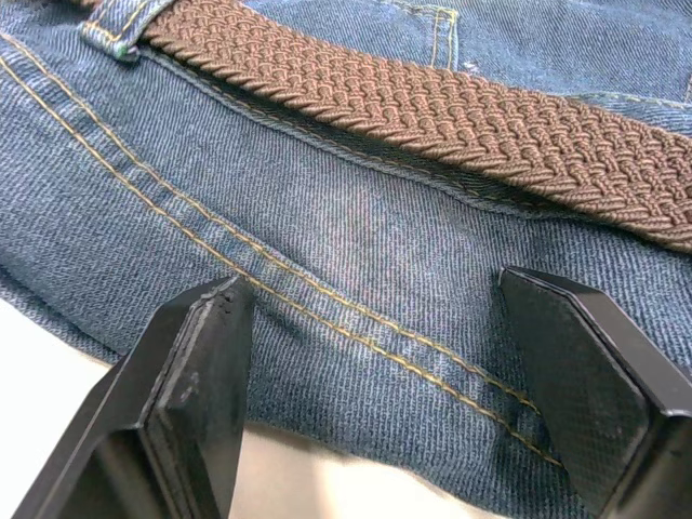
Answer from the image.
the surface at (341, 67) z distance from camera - 5 in
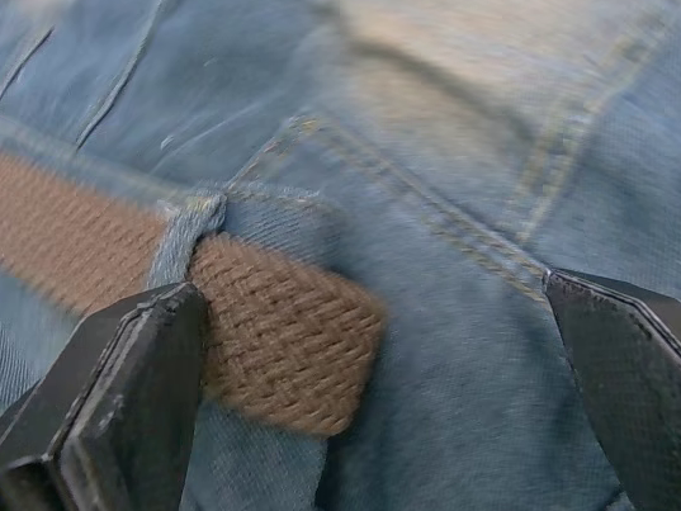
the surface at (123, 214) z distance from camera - 5 in
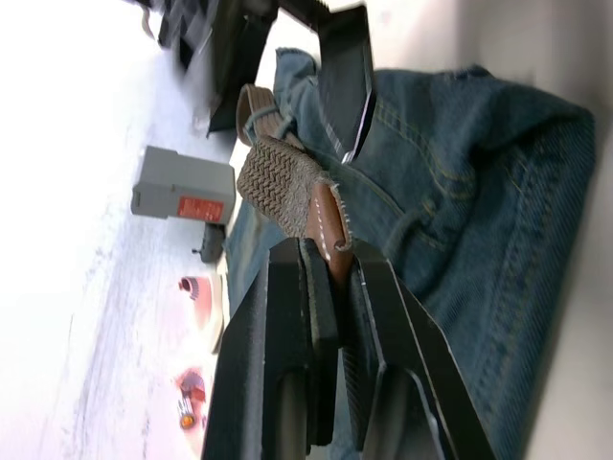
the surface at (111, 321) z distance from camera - 25 in
